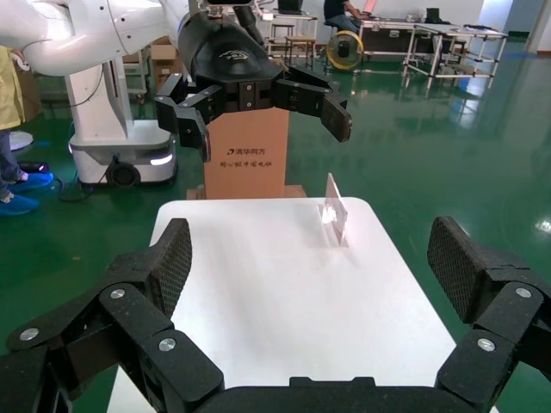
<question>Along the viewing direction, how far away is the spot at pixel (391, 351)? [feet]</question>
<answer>2.0 ft.</answer>
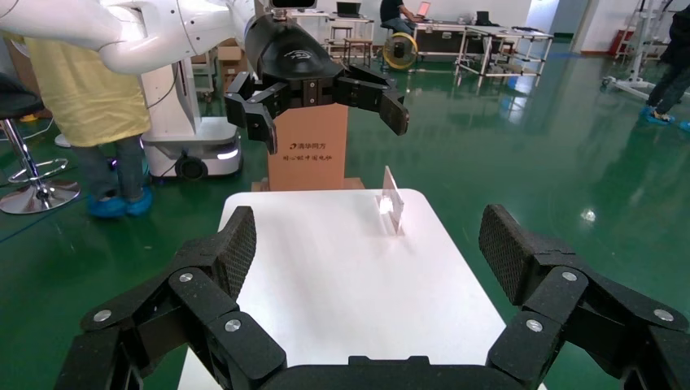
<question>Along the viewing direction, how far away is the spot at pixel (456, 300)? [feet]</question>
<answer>2.2 ft.</answer>
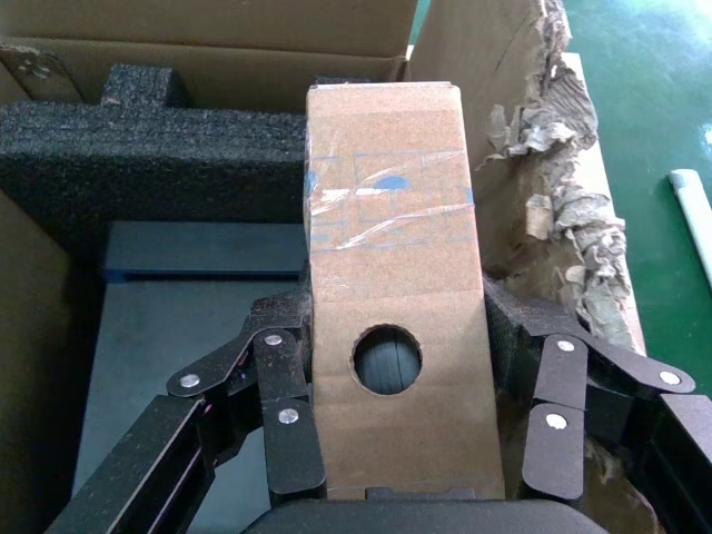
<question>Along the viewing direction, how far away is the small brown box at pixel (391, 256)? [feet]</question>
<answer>0.5 ft.</answer>
